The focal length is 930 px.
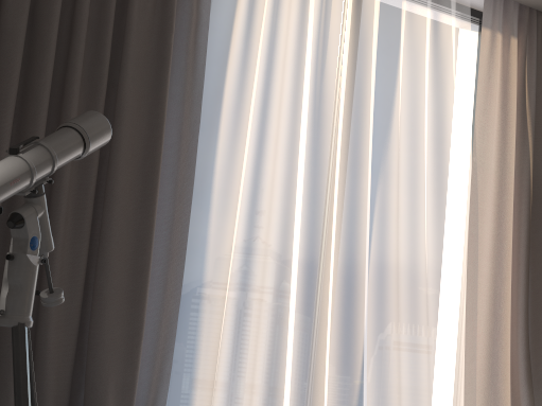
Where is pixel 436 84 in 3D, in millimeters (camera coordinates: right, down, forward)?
(783, -562, 4347)

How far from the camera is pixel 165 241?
3497mm

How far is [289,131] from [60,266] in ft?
3.71

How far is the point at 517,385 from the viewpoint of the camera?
14.3 feet

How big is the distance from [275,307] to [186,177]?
0.66m

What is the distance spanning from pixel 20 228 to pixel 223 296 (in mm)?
1181

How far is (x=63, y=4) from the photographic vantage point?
3451 millimetres

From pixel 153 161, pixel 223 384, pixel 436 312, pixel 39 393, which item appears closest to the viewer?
pixel 39 393

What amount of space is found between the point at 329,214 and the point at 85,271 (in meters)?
1.08

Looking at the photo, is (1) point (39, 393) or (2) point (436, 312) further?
(2) point (436, 312)

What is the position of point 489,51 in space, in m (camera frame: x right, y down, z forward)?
(1.07, -0.74, 4.48)

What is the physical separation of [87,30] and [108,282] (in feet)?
3.02

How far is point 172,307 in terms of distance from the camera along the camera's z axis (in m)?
3.51

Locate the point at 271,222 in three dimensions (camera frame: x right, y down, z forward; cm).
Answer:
(0, 8, 383)

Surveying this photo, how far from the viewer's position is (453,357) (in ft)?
14.0

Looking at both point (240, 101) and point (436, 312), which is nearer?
point (240, 101)

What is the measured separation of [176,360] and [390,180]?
125cm

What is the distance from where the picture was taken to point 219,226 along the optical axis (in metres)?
3.70

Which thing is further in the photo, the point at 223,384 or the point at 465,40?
the point at 465,40

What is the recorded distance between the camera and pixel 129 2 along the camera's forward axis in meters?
3.49

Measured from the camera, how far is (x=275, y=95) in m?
3.85

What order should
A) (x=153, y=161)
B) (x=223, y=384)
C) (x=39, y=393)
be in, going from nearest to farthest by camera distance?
(x=39, y=393) → (x=153, y=161) → (x=223, y=384)

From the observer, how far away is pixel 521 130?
450 centimetres
